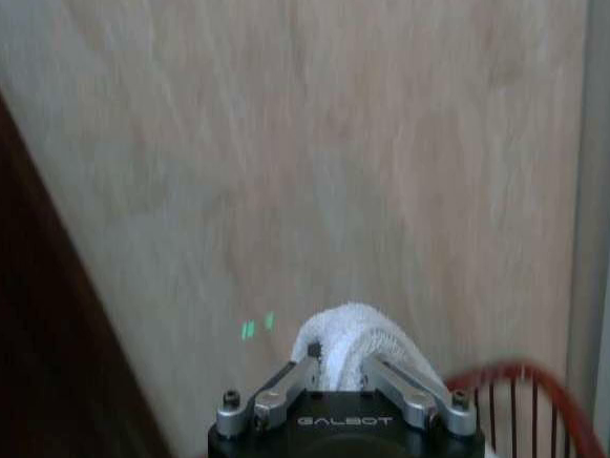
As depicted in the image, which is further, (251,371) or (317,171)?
(251,371)

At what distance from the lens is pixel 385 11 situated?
0.288 metres

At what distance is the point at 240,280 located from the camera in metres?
0.359

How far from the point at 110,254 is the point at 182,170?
0.103 m

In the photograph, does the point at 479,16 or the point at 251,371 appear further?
the point at 251,371

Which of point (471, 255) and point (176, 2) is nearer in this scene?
point (176, 2)

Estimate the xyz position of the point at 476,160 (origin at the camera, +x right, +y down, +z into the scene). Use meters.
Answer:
(0.167, -0.050, 0.326)

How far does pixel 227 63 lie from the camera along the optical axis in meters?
0.297

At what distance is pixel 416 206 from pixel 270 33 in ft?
0.603

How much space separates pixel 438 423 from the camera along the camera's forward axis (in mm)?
121

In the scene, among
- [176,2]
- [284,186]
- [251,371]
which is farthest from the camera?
[251,371]

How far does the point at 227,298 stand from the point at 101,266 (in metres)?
0.128

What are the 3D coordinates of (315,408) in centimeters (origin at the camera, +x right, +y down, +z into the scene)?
(0.4, 5.3, 13.2)

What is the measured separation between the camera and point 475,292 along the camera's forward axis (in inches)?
14.45

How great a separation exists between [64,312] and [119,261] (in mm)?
61

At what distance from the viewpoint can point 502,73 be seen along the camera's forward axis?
303 mm

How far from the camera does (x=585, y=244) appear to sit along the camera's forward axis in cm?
34.1

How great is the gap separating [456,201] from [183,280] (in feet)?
0.942

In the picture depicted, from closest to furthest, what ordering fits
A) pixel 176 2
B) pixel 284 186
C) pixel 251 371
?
pixel 176 2, pixel 284 186, pixel 251 371

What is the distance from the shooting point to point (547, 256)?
0.355 metres

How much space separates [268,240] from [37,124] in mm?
217

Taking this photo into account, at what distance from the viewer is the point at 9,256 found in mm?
308

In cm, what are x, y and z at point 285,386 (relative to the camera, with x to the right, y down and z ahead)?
(-0.8, 4.8, 13.6)
